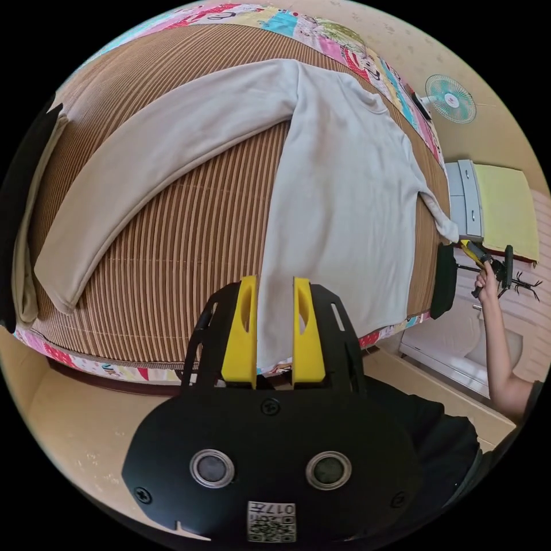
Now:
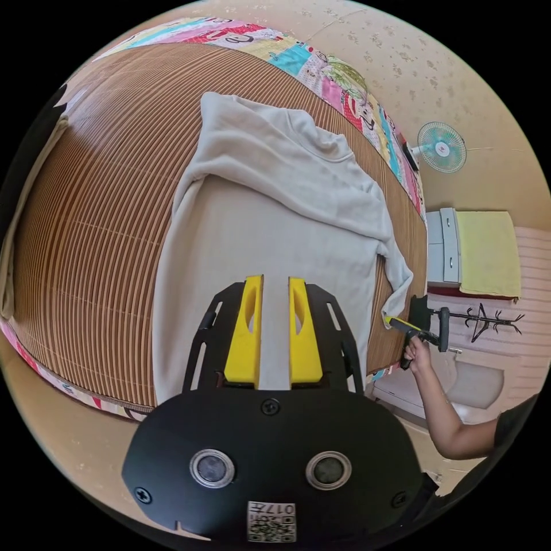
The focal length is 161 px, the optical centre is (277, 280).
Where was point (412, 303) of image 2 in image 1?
[439, 252]
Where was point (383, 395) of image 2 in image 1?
[409, 351]
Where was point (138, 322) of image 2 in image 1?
[190, 266]
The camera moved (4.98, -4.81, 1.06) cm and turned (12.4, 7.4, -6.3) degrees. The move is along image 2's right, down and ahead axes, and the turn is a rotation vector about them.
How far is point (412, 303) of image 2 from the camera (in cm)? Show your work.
Match in image 1: (439, 252)
Lens distortion: too large to triangulate
Depth ≈ 60.1 cm
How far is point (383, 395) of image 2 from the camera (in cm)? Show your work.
Match in image 1: (409, 351)
Lens distortion: too large to triangulate
Depth ≈ 177.6 cm
